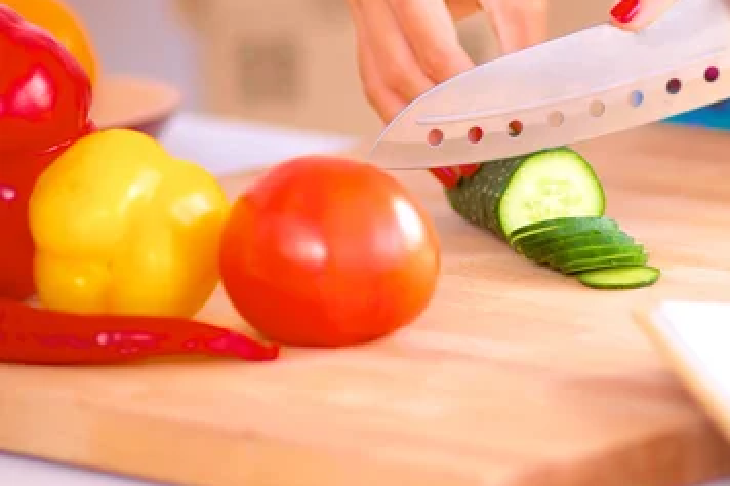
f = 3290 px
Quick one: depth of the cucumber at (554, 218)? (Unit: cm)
About 136.9 centimeters.
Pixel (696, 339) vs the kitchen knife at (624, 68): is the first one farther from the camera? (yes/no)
no
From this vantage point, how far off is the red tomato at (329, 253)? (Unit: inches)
About 48.5 inches.
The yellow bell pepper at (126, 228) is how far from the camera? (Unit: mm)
Maybe 1253 millimeters.
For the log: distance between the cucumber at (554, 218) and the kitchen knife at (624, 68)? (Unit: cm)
~7.3 centimeters
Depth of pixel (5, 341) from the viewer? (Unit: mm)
I'd estimate 1250 millimeters.
